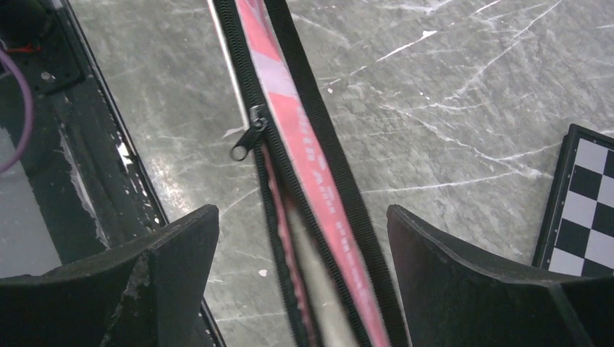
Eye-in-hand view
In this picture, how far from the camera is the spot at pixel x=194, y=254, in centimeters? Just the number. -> 11.8
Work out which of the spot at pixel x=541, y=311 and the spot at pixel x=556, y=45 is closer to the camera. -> spot at pixel x=541, y=311
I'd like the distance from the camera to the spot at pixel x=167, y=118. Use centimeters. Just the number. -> 40.2
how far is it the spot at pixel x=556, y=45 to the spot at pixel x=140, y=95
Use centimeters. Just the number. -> 57.5
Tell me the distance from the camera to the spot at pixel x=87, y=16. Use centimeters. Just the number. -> 42.8
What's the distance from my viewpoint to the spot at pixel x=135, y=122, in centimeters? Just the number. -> 40.0
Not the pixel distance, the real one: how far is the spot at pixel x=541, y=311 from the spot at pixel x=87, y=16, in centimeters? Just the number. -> 56.5
